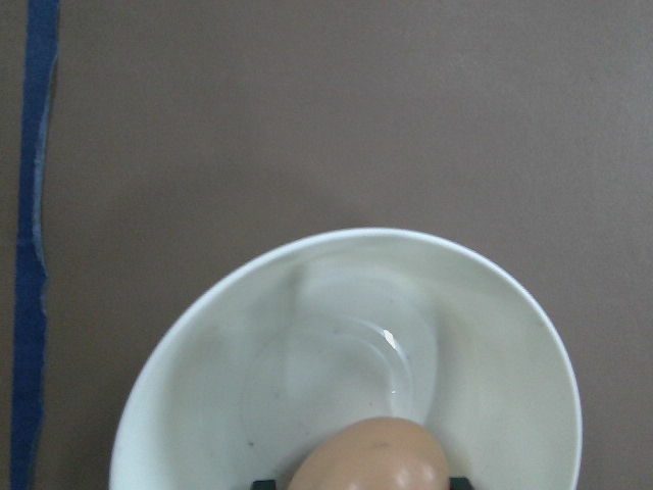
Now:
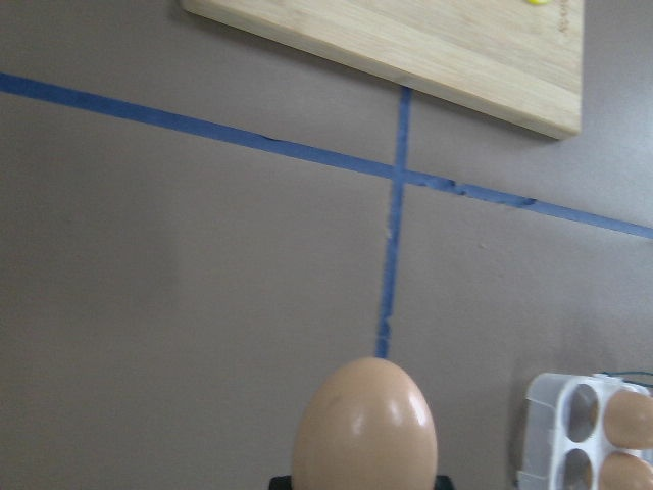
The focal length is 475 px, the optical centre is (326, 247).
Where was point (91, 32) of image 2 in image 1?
out of view
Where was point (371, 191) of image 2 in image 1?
out of view
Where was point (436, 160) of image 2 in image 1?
out of view
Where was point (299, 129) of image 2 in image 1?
out of view
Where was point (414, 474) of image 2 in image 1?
out of view
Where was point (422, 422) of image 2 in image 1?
moved
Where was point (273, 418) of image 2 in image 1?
out of view
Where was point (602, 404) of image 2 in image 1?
out of view
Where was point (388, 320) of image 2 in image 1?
out of view
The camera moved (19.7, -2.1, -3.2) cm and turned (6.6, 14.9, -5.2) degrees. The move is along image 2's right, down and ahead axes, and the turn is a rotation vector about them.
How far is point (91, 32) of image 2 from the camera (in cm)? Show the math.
Match in image 1: out of view, so can't triangulate
Estimated depth: about 26.5 cm
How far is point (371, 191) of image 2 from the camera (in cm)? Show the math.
Match in image 1: out of view, so can't triangulate
Estimated depth: about 33.0 cm
